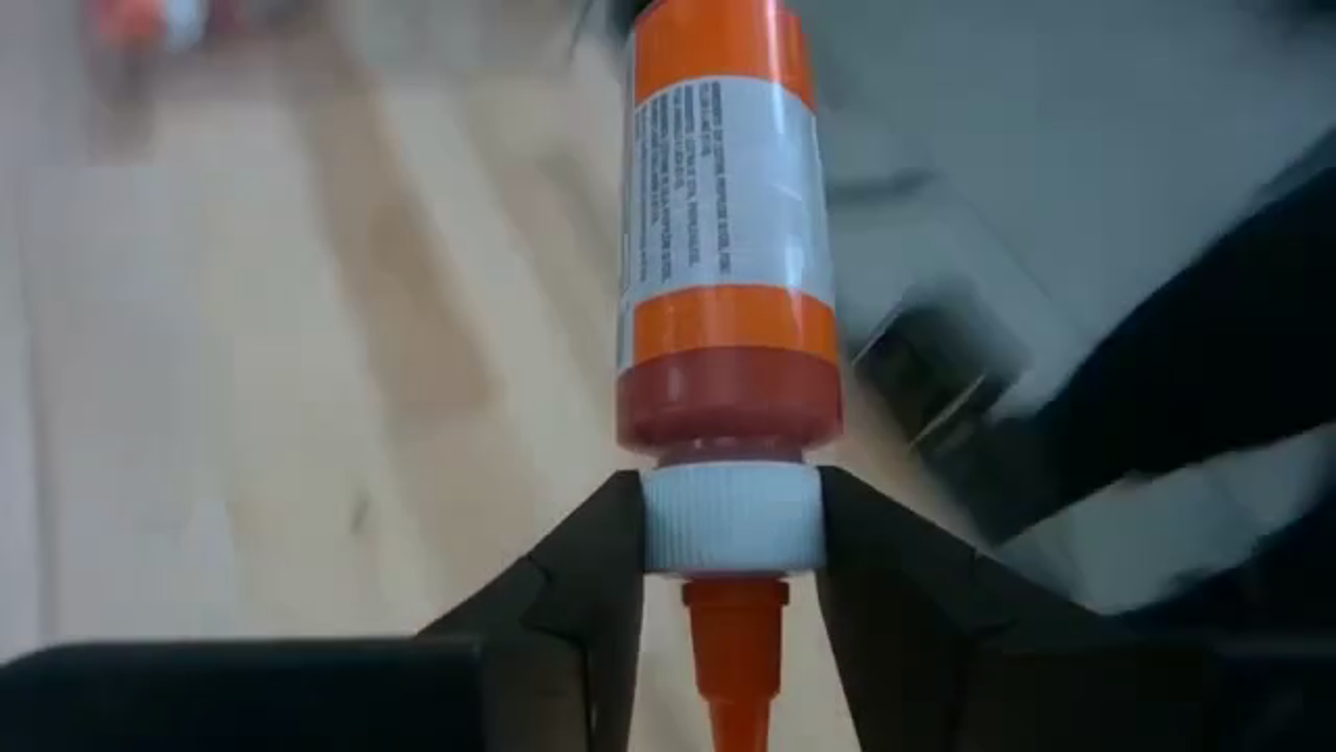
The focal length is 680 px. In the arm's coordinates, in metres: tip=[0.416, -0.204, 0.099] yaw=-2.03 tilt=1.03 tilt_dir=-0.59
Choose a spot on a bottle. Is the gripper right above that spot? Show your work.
Bottle: pixel (729, 251)
Where the gripper would land: (734, 501)
Gap right in the picture ≈ -0.008 m
Gap up in the picture ≈ 0.022 m
Picture right, in the arm's axes = (cos(yaw), sin(yaw)) = (cos(-2.03), sin(-2.03)) = (-0.443, -0.896)
Picture up, in the arm's axes = (-sin(yaw), cos(yaw)) = (0.896, -0.443)
Move = gap right · picture right + gap up · picture up = -0.008 · (-0.443, -0.896) + 0.022 · (0.896, -0.443) = (0.023, -0.003) m
Target = tip + move = (0.416, -0.204) + (0.023, -0.003) = (0.439, -0.207) m
Length of the move = √(0.023² + (-0.003)²) = 0.023 m
Lined up (within 0.02 m)? 0.023 ≥ 0.02, so no
